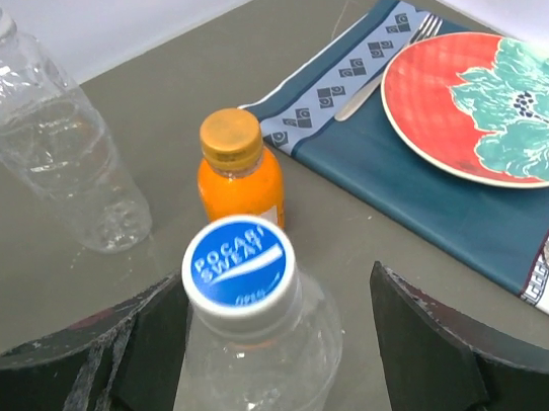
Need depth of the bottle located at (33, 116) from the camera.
21.6 cm, roughly.

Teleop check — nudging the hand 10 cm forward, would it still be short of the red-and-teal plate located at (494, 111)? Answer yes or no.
yes

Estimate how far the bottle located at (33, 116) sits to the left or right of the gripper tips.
Roughly 13.9 cm to the left for the bottle located at (33, 116).

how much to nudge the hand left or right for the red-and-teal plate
About 21.3 cm to the right, I think.

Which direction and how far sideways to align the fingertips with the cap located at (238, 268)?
Approximately 1.1 cm to the left.

